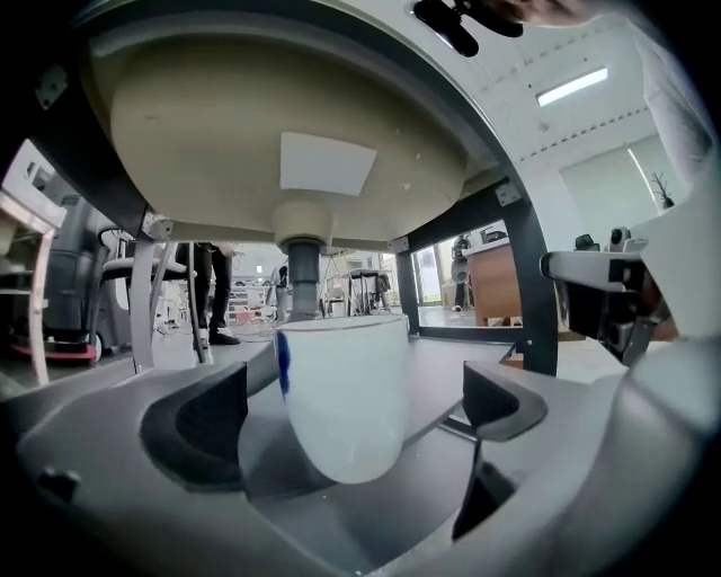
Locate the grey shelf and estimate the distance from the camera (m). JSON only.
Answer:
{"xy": [451, 357], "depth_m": 0.257}

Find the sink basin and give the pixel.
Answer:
[282,123]

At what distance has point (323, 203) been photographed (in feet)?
0.635

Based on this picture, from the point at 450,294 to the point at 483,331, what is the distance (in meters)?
3.386

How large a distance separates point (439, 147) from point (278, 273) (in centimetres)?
384.2

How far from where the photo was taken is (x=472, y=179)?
265 millimetres

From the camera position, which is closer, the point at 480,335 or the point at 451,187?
the point at 451,187

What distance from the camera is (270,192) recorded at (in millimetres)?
161

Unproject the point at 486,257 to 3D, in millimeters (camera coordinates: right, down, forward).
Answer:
(647, -147, 757)

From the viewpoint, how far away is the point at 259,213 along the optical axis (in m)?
0.192

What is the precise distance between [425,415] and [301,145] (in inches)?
10.14

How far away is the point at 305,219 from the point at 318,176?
0.170ft

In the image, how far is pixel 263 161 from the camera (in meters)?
0.123

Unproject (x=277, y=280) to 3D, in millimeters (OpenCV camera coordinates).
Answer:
(-1814, -131, 3502)

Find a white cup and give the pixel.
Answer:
[343,388]

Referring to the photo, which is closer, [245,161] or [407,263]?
[245,161]

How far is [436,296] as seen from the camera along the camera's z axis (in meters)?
4.585

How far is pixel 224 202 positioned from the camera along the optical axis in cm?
16.0

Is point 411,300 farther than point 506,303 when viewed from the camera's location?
No

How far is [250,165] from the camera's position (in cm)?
12.3

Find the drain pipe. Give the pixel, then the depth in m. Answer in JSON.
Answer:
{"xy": [303, 275], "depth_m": 0.186}
